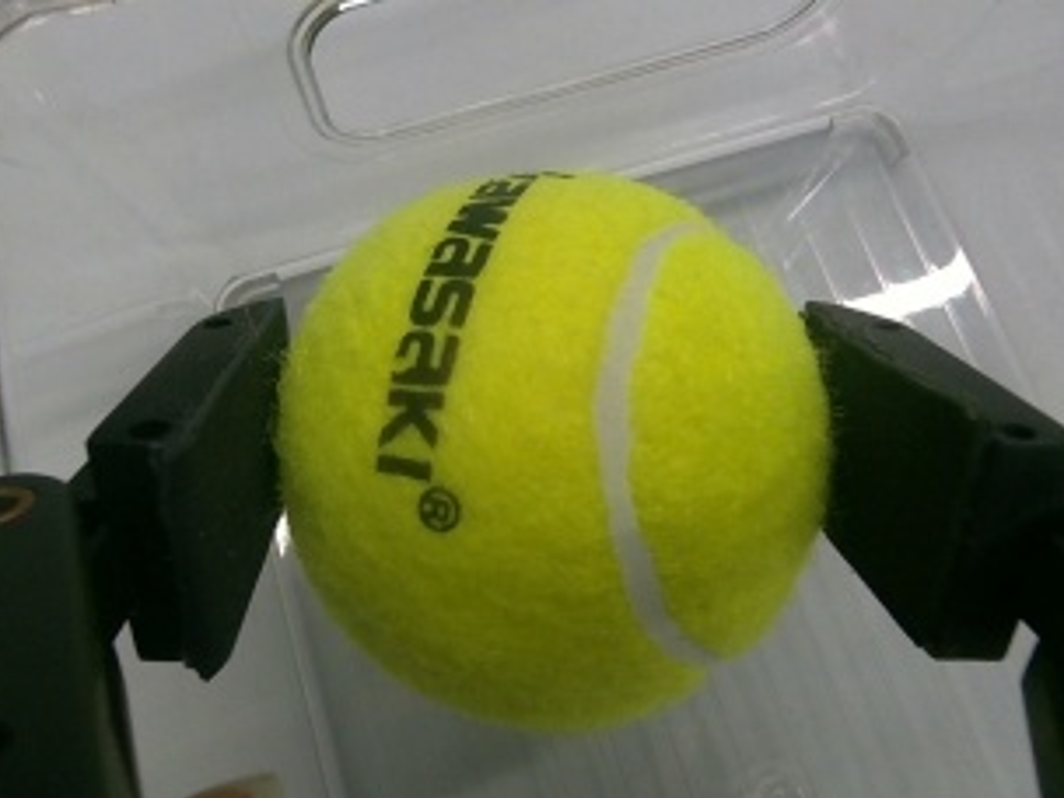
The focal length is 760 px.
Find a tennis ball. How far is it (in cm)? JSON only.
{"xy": [551, 421], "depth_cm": 7.7}
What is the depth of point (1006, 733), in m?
0.133
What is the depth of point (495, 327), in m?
0.080
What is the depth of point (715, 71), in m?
0.168
